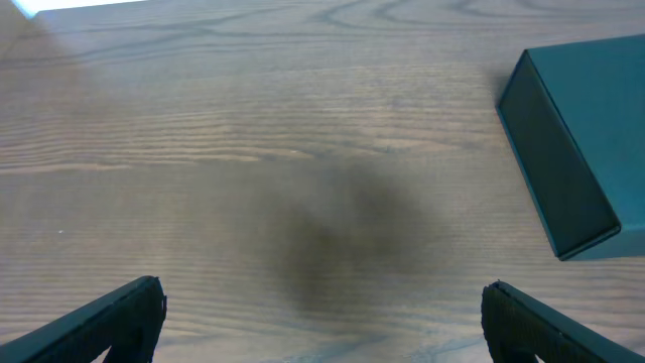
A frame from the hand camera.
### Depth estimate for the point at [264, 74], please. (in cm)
44.3

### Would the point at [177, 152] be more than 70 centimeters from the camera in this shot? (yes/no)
No

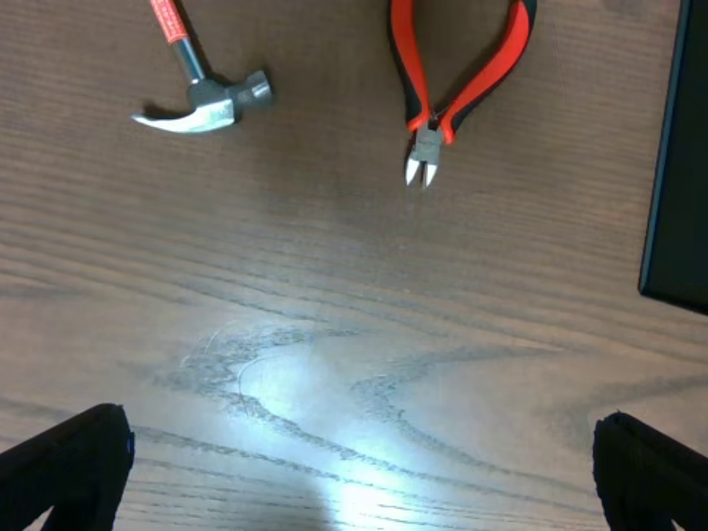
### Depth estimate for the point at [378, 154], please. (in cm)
24.5

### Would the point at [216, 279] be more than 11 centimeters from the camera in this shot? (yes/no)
Yes

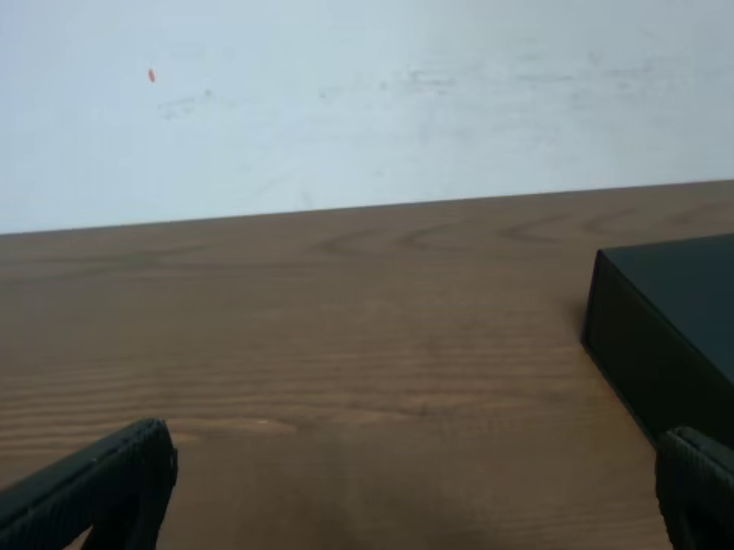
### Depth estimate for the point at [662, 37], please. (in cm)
52.0

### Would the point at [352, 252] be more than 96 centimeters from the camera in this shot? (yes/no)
No

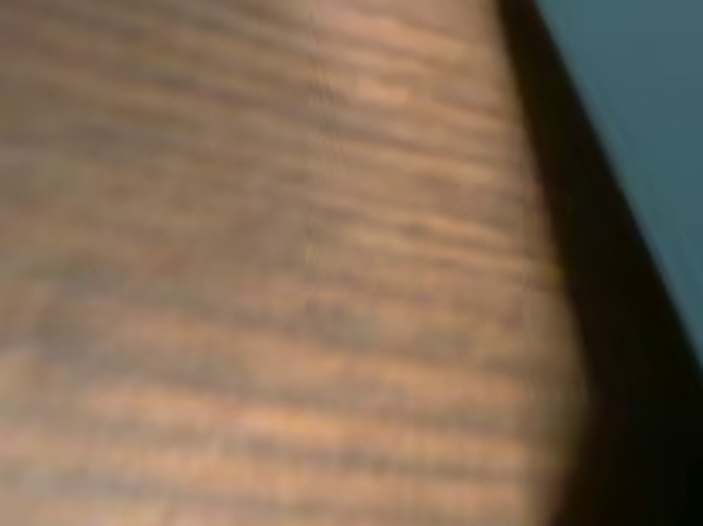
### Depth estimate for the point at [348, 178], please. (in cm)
21.3

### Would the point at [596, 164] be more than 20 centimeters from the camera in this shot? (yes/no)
Yes

